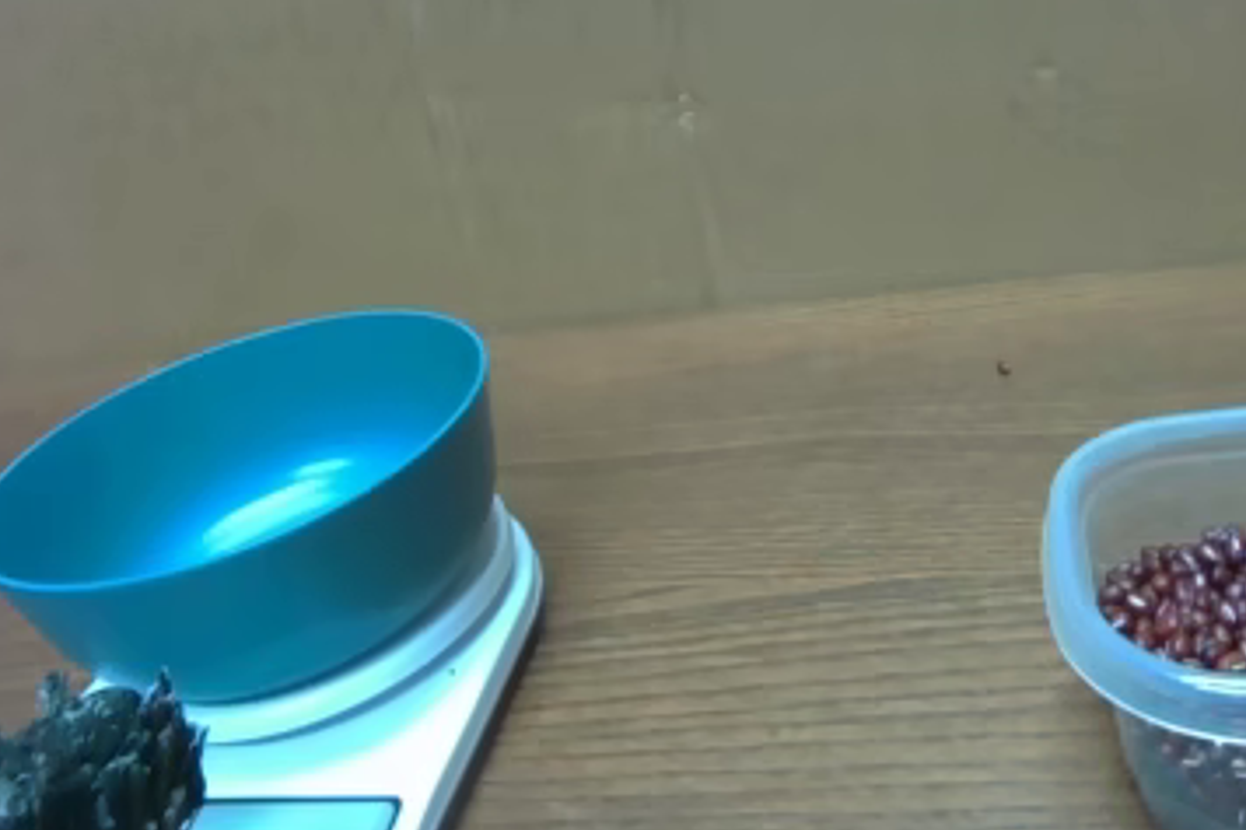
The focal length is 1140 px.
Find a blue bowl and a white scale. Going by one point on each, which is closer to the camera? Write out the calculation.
Blue bowl: at (215, 485), depth ≈ 43.9 cm
White scale: at (337, 758), depth ≈ 34.1 cm
Depths: 34.1 < 43.9
Answer: white scale
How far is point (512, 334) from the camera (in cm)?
67.3
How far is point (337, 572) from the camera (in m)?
0.326
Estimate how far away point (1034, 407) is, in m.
0.492
